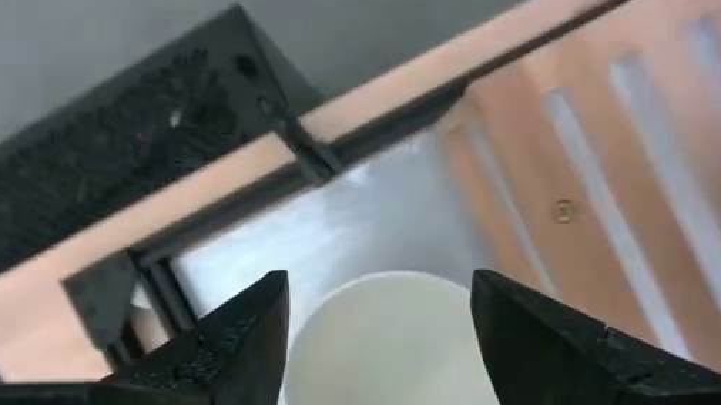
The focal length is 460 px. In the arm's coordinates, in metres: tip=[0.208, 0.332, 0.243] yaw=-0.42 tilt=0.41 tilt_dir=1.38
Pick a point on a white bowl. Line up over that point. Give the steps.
White bowl: pixel (399, 371)
Going straight down, the gripper lands at: (384, 251)
Error right in the image: about 0.011 m
Error up in the image: about -0.091 m
Image right, in the arm's axes = (cos(yaw), sin(yaw)) = (cos(-0.42), sin(-0.42)) = (0.913, -0.408)
Image up, in the arm's axes = (-sin(yaw), cos(yaw)) = (0.408, 0.913)
Move = error right * image right + error up * image up = 0.011 * (0.913, -0.408) + (-0.091) * (0.408, 0.913) = (-0.027, -0.088) m
Goal = tip + move = (0.208, 0.332) + (-0.027, -0.088) = (0.181, 0.244) m
Length of the move = sqrt((-0.027)^2 + (-0.088)^2) = 0.092 m
Lined up before the move (within 0.02 m)? 0.092 >= 0.02, so no
